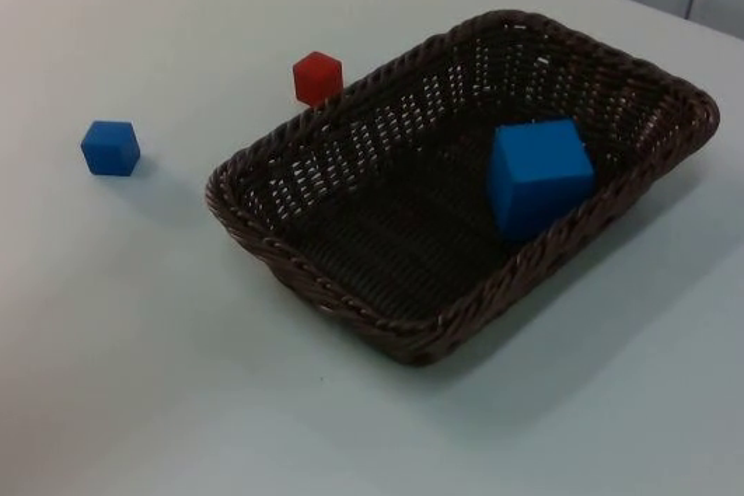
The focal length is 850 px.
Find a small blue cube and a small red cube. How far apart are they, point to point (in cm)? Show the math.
Small blue cube: pixel (112, 145), depth ≈ 61.2 cm
Small red cube: pixel (317, 76), depth ≈ 65.6 cm
Offset in the image plane ≈ 15.7 cm
Depth offset = 65.6 - 61.2 = 4.4 cm
Total distance = √(offset in the image plane² + depth offset²) = √(15.7² + 4.4²) = 16.3 cm
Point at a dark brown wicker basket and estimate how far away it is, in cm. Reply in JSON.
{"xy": [328, 283], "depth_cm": 46.5}
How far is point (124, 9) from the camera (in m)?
0.793
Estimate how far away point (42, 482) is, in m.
0.459
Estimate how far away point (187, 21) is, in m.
0.773
